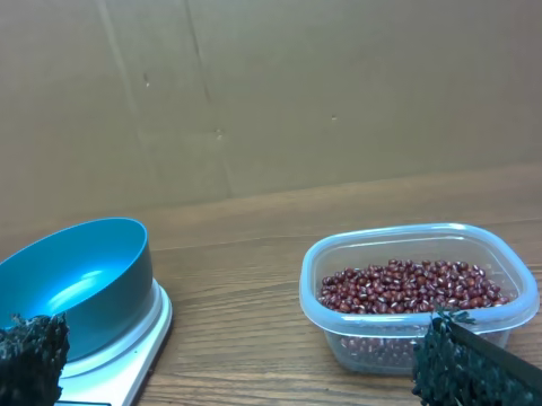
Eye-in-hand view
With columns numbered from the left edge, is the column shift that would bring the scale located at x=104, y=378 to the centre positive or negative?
positive
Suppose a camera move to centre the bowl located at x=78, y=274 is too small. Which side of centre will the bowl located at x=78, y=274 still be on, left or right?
left
